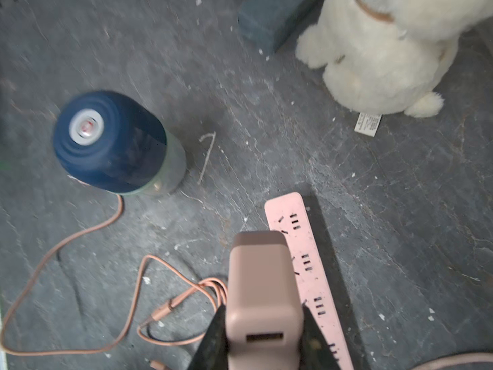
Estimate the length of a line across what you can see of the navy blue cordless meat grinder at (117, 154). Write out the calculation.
Actual size ≈ 8.2 cm
Endpoints: (106, 190), (135, 101)
Apparent size = √((135 - 106)² + (190 - 101)²) = 94 px
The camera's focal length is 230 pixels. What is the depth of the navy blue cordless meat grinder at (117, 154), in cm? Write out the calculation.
Depth = focal length · actual size / apparent size = 230 · 8.2 / 94 = 20.1 cm
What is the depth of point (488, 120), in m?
0.278
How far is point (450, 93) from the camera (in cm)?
28.7
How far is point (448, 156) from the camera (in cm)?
27.5
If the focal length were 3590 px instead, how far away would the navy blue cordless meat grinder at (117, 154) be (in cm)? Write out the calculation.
Depth = focal length · actual size / apparent size = 3590 · 8.2 / 94 = 313.2 cm
